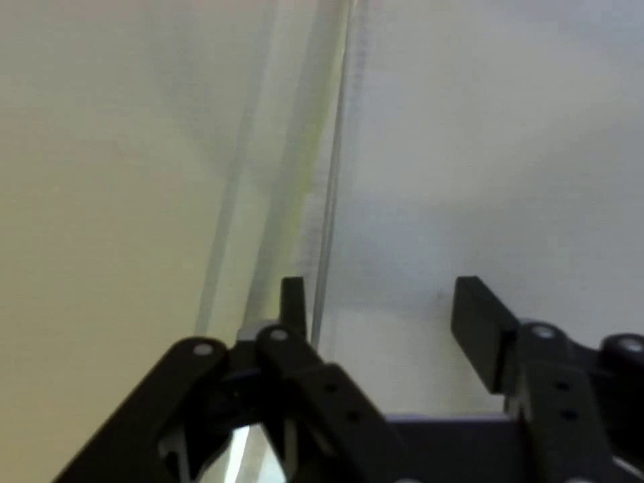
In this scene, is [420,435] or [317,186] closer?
[420,435]

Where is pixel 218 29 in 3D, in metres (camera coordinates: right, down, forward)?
(-0.035, -0.071, 0.164)

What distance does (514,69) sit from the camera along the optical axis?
0.552 feet

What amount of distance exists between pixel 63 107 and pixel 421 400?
0.166 meters

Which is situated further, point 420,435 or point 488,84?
point 488,84

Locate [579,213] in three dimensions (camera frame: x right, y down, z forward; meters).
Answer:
(0.085, -0.009, 0.168)

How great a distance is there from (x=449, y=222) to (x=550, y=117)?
49mm

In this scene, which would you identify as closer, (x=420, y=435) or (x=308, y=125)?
(x=420, y=435)

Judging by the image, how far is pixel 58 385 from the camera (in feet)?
0.607

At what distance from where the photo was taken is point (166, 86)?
17.0cm

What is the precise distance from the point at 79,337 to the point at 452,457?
0.490ft

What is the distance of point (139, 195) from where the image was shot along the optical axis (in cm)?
17.3

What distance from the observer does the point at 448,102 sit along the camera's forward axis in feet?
0.543

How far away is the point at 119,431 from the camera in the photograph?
88mm

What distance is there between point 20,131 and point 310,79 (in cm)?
11.6

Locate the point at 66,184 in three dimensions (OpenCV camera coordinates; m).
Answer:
(-0.096, -0.021, 0.180)

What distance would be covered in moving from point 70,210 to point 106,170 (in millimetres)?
22

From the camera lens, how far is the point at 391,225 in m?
0.167

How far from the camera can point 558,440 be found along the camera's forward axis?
0.266 ft

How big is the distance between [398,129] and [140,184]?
9.2 centimetres

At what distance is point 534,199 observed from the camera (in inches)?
6.60
